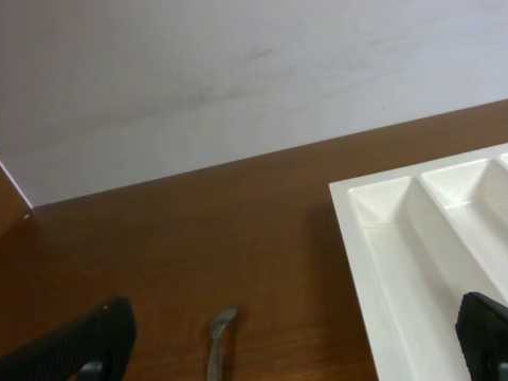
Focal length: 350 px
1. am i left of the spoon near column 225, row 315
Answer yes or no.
No.
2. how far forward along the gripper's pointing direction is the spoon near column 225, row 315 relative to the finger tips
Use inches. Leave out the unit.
6.5
